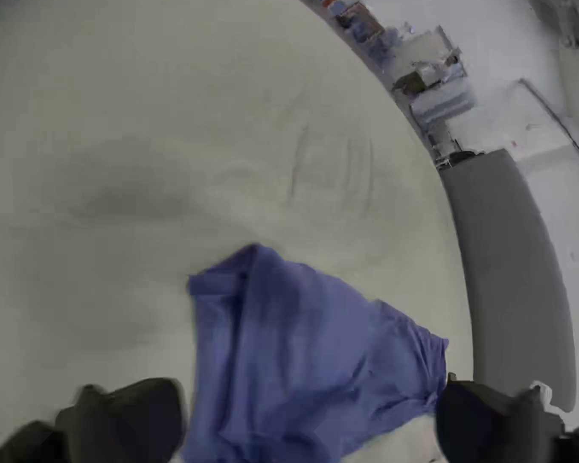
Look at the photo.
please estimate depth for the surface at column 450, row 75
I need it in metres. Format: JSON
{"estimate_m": 5.356}

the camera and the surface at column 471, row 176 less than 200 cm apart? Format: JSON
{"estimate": true}

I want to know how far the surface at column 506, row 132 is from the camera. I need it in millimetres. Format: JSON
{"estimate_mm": 5577}

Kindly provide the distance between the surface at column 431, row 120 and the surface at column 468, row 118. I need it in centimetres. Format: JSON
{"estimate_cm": 187.4}

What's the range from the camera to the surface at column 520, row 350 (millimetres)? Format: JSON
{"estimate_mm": 610}

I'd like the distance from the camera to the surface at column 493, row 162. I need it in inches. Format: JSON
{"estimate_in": 43.1}

